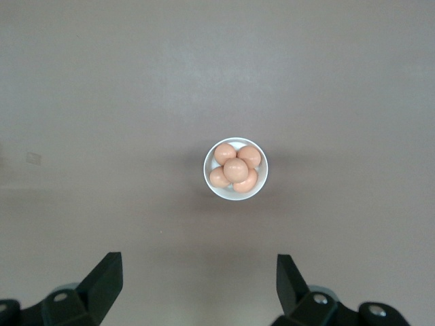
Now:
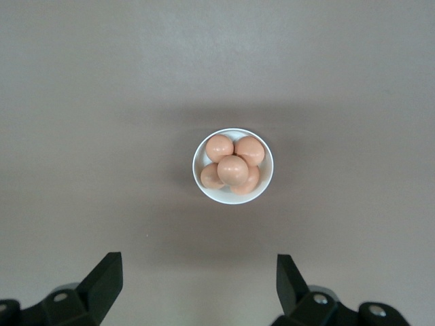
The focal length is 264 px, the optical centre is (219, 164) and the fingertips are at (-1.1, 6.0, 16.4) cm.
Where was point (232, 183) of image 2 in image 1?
[235, 180]
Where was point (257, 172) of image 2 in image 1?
[255, 173]
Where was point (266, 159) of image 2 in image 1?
[262, 164]
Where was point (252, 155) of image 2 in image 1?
[251, 158]
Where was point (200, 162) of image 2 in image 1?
[209, 166]
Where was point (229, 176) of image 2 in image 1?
[233, 173]
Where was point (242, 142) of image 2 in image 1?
[243, 150]
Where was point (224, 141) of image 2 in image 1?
[229, 148]
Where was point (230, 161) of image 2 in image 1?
[234, 161]
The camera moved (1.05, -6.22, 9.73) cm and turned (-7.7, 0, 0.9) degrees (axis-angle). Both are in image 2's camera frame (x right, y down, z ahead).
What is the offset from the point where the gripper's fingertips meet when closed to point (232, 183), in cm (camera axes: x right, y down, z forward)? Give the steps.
Match in image 1: (235, 180)
Lens distortion: small
With the camera's turn undone = (235, 180) rotated by (7.7, 0, -0.9) degrees = (235, 144)
Shift in y = 144 - 183 = -39 px
Pixels from centre = 144 - 164 = -20 px
Depth = (focal length * move down - pixels from centre * move ahead) / shift = (264 * (-6.22) - (-20) * 9.73) / (-39) = (-1642.08 - (-194.6)) / (-39) = -1447.48 / (-39) = 37.1 cm
Right of the camera = (x - centre x) * depth / focal length = (232 - 219) * 37.1 / 264 = 1.8 cm
Down from the camera = (y - centre y) * depth / focal length = (183 - 164) * 37.1 / 264 = 2.7 cm
From the fingertips = (right, down, depth) - fingertips = (1.8, 2.7, 37.1) - (-1.1, 6.0, 16.4) = (2.9, -3.3, 20.7) cm
Would closing now pinch that exact spot? no
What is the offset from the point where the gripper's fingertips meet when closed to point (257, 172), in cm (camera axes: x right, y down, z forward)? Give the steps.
Match in image 1: (255, 173)
Lens distortion: small
With the camera's turn undone = (255, 173) rotated by (7.7, 0, -0.9) degrees = (255, 137)
Shift in y = 137 - 172 = -35 px
Pixels from centre = 137 - 164 = -27 px
Depth = (focal length * move down - pixels from centre * move ahead) / shift = (264 * (-6.22) - (-27) * 9.73) / (-35) = (-1642.08 - (-262.71)) / (-35) = -1379.37 / (-35) = 39.4 cm
Right of the camera = (x - centre x) * depth / focal length = (257 - 219) * 39.4 / 264 = 5.7 cm
Down from the camera = (y - centre y) * depth / focal length = (172 - 164) * 39.4 / 264 = 1.2 cm
From the fingertips = (right, down, depth) - fingertips = (5.7, 1.2, 39.4) - (-1.1, 6.0, 16.4) = (6.8, -4.8, 23.0) cm
Would closing now pinch that exact spot? no
